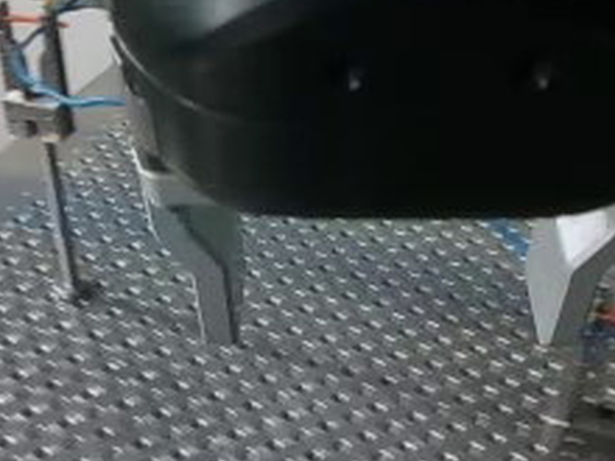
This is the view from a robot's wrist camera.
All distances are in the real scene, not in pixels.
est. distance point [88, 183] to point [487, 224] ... 11 in.
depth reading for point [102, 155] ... 25 in.
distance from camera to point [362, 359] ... 18 in.
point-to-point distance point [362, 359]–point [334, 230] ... 5 in.
